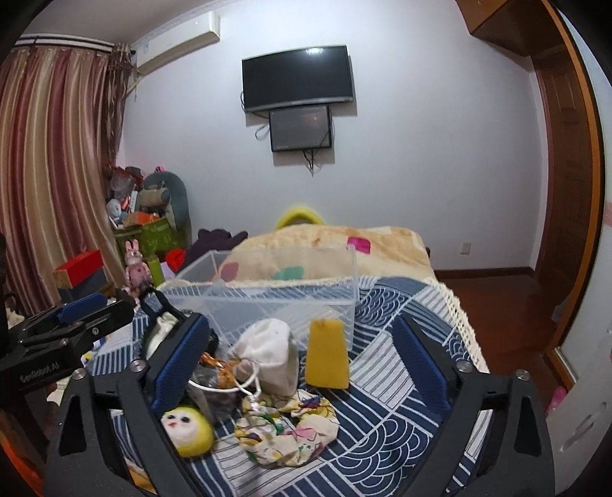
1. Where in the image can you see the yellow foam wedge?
[327, 356]
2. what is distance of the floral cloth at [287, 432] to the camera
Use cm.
Approx. 14.6cm
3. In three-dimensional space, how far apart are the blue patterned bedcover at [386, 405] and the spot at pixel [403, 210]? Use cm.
Approx. 154.5cm
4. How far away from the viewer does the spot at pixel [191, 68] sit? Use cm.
Approx. 131.9cm
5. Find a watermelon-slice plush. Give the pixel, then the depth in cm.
Not in this picture
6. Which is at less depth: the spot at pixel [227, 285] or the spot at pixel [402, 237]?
The spot at pixel [227, 285]
